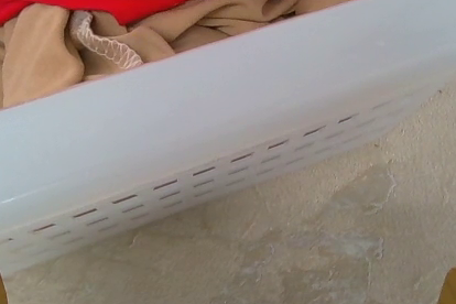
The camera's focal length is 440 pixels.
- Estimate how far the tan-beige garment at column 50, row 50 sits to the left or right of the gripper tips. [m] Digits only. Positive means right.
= -0.056
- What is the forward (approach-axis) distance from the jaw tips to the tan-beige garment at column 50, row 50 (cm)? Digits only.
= 6.9
